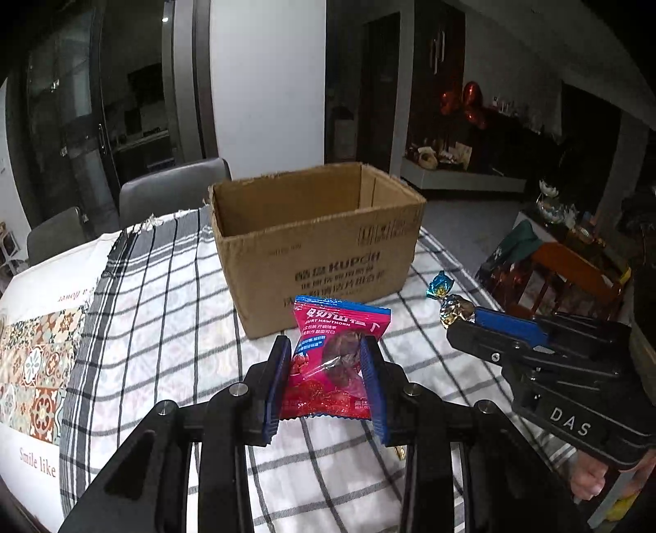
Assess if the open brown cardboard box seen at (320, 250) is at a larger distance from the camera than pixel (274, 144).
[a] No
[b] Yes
[a] No
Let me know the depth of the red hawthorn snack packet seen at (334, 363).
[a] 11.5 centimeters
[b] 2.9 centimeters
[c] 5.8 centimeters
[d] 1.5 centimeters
[a] 11.5 centimeters
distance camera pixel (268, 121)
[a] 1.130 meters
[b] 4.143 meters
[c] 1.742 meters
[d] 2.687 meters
[a] 1.130 meters
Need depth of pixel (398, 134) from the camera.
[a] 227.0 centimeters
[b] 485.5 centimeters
[a] 227.0 centimeters
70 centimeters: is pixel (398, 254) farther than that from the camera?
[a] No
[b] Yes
[a] No
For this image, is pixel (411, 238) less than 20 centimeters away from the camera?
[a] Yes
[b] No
[b] No
